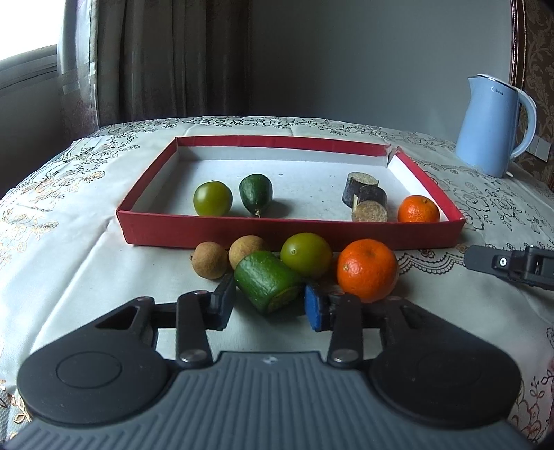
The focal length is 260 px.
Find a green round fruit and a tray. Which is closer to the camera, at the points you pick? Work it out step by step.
Green round fruit: pixel (212, 199), depth ≈ 20.8 cm
Tray: pixel (306, 171), depth ≈ 31.9 cm
Depths: 20.8 < 31.9
Closer to the camera: green round fruit
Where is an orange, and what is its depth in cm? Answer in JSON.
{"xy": [366, 266], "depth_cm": 15.1}
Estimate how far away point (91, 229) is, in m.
0.21
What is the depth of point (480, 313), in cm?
14.5
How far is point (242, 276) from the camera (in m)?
0.15
